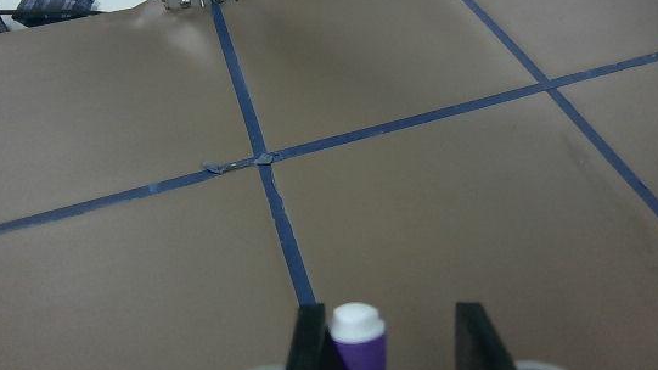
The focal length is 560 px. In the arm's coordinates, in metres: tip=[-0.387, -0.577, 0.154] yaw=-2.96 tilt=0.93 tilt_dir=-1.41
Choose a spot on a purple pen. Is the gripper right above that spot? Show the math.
Purple pen: pixel (356, 360)
Spot straight below the gripper: (390, 336)
Error right in the picture ≈ -0.009 m
Error up in the picture ≈ -0.013 m
Picture right, in the arm's axes = (cos(yaw), sin(yaw)) = (cos(-2.96), sin(-2.96)) = (-0.984, -0.181)
Picture up, in the arm's axes = (-sin(yaw), cos(yaw)) = (0.181, -0.984)
Move = error right * picture right + error up * picture up = -0.009 * (-0.984, -0.181) + (-0.013) * (0.181, -0.984) = (0.007, 0.014) m
Target = tip + move = (-0.387, -0.577) + (0.007, 0.014) = (-0.380, -0.563) m
Length of the move = sqrt(0.007^2 + 0.014^2) = 0.016 m
Lined up (within 0.02 m)? 0.016 < 0.02, so yes
